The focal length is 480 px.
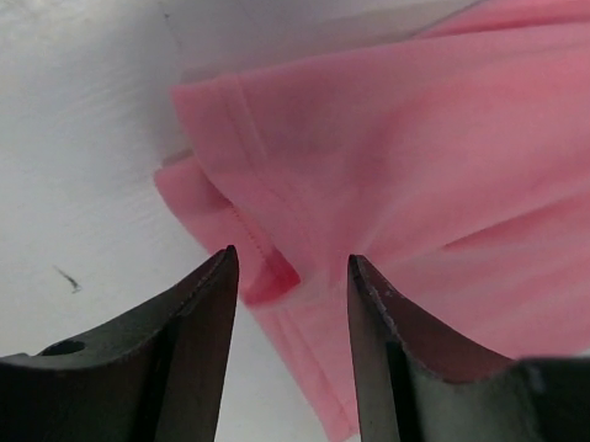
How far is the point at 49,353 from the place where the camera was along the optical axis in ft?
0.24

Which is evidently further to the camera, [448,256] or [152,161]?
[448,256]

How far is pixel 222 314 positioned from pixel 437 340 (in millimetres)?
62

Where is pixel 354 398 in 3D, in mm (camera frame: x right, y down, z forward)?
(32, 94, 257)

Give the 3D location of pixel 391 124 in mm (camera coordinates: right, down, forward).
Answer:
(35, -35, 174)

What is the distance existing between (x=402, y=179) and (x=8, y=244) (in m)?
0.15

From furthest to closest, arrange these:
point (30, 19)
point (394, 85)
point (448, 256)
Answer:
point (448, 256) → point (394, 85) → point (30, 19)

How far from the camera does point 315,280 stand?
0.654 ft

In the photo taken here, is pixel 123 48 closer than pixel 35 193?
Yes

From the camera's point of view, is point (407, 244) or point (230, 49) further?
point (407, 244)

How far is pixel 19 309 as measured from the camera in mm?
196

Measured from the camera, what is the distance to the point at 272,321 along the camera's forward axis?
21.9 centimetres

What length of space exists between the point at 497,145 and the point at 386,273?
0.07 m

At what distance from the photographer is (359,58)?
6.27 inches

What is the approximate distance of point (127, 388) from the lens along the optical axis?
65mm

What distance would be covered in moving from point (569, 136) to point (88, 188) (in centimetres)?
18.5

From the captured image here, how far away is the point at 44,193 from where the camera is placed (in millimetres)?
171

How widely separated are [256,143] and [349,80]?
39 mm

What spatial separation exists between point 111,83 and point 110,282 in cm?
8.1

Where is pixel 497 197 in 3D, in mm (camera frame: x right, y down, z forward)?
(85, -10, 199)

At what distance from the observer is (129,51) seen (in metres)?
0.15

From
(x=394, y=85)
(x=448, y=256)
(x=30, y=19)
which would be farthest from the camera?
(x=448, y=256)

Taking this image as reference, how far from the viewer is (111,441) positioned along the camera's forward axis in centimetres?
6.2
